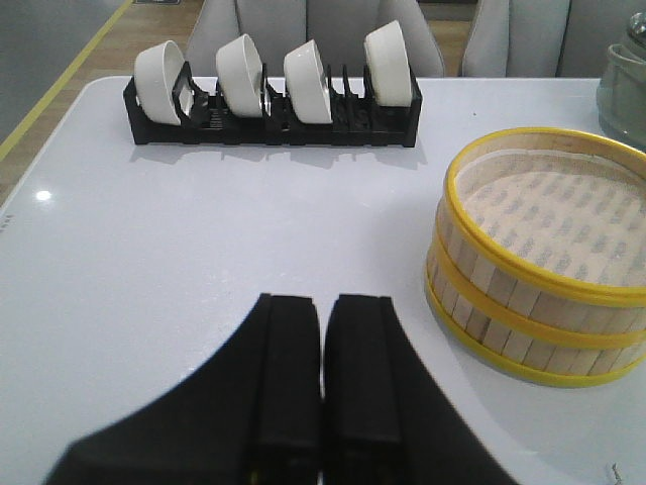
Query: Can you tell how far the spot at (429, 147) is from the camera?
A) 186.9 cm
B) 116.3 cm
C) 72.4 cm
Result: C)
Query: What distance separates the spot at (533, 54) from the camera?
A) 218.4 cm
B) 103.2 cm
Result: B)
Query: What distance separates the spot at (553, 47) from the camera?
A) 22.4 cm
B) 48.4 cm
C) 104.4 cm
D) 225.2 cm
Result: C)
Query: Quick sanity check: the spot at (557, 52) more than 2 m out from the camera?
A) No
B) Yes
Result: A)
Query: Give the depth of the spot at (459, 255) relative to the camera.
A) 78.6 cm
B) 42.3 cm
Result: B)
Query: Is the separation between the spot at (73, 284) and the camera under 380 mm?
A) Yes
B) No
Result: B)
